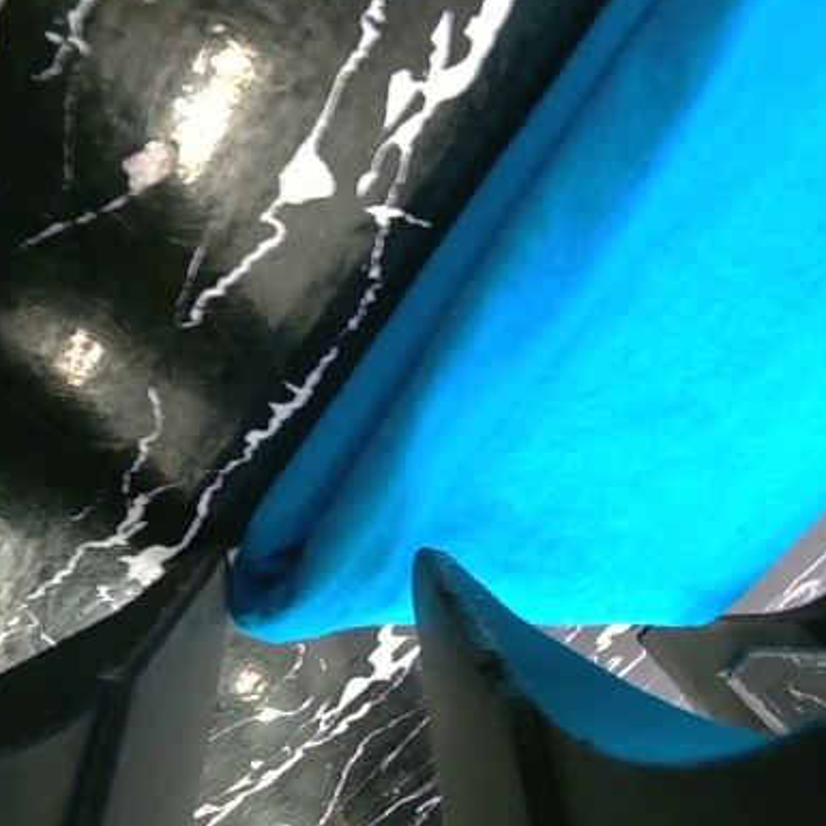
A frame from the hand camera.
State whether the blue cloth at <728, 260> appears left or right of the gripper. Right.
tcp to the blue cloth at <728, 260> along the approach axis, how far 44 mm.
